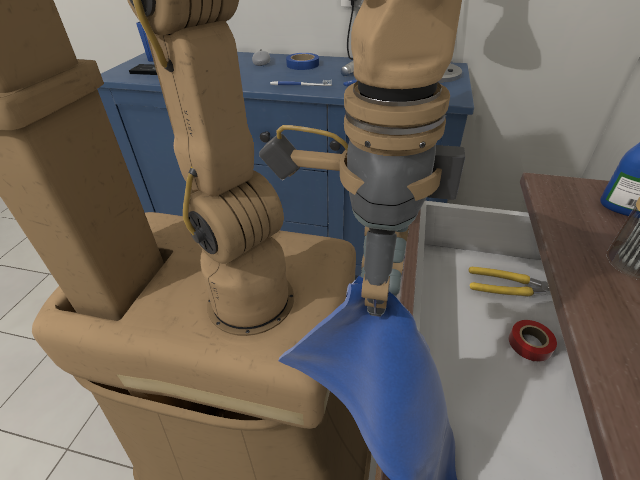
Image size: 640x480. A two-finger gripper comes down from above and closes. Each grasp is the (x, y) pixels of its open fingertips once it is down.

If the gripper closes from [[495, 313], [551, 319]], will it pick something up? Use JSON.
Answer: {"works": false, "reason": "misses"}

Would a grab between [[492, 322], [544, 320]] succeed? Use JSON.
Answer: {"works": false, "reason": "slips"}

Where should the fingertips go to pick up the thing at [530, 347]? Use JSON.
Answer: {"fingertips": [[503, 327], [559, 358]]}

